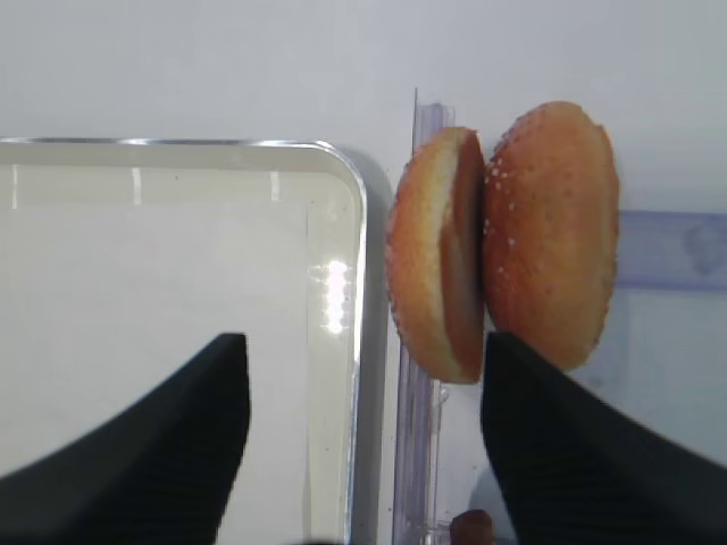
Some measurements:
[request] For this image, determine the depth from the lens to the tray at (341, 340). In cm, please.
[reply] 27 cm
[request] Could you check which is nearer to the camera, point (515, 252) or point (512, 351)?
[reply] point (512, 351)
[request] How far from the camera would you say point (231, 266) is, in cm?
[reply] 28 cm
